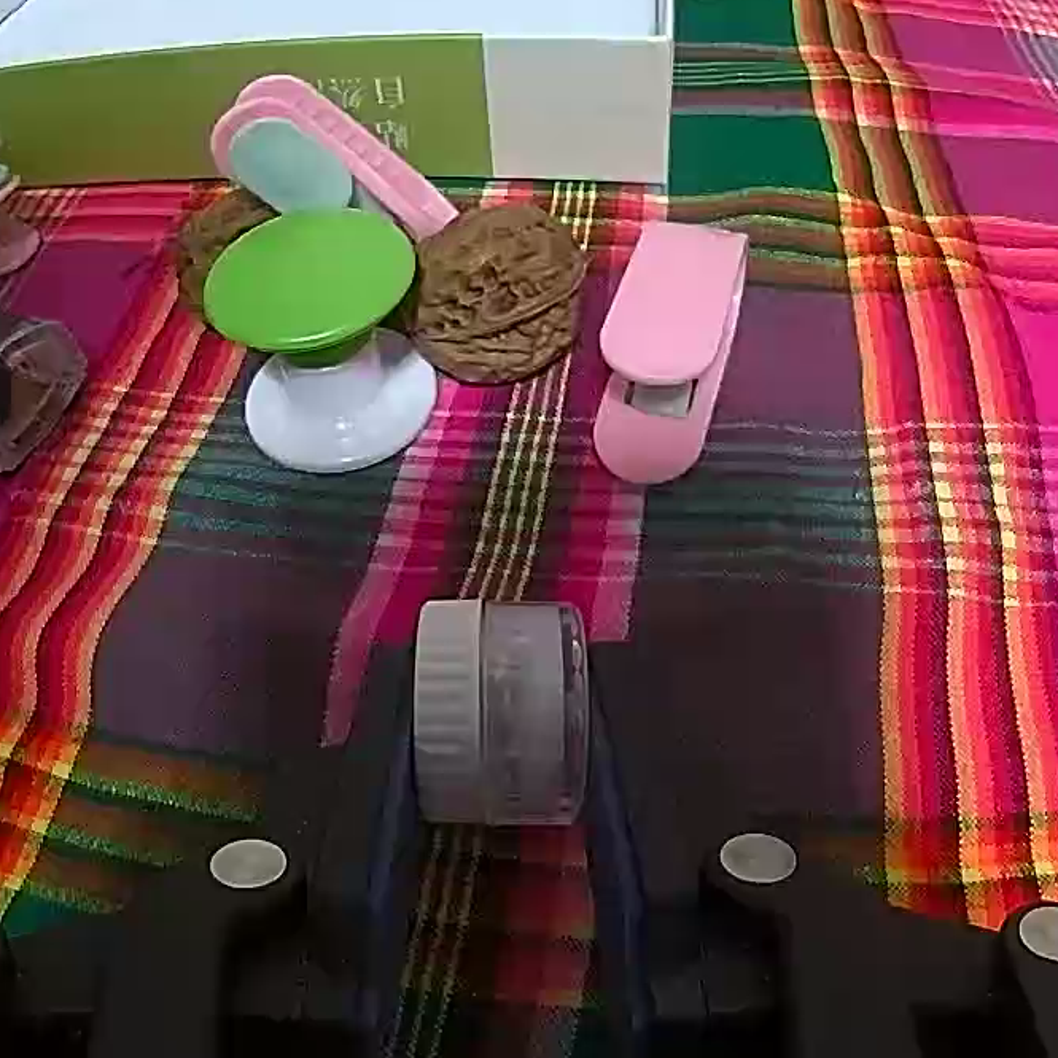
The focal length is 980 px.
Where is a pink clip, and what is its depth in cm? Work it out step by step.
Position in the image: (667, 333)
Endpoints: (601, 338), (724, 367)
Size in the image = √((724 - 601)² + (367 - 338)²) = 126 px
True size ≈ 1.8 cm
Depth = focal length × true size / size in the image = 980 × 1.8 / 126 = 14.0 cm
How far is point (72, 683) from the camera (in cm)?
13.5
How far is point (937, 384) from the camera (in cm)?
16.0
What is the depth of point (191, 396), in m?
0.17
